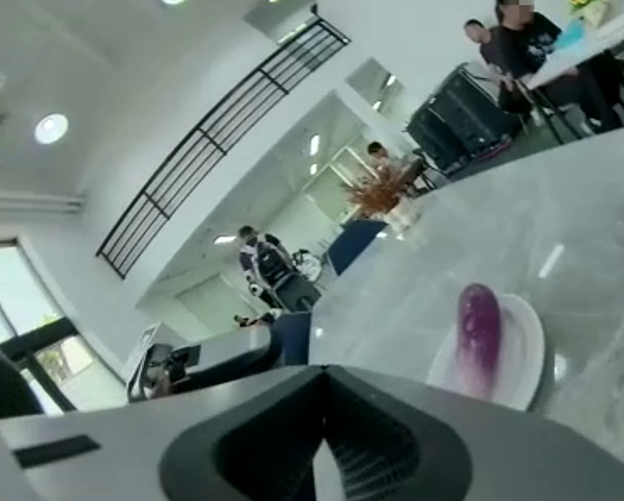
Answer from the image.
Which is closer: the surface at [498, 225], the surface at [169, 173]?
the surface at [498, 225]
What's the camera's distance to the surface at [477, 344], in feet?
0.7 feet
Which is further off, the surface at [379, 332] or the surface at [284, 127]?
the surface at [284, 127]
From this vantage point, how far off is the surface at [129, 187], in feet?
13.8 feet
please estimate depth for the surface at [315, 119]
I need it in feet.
14.6 feet
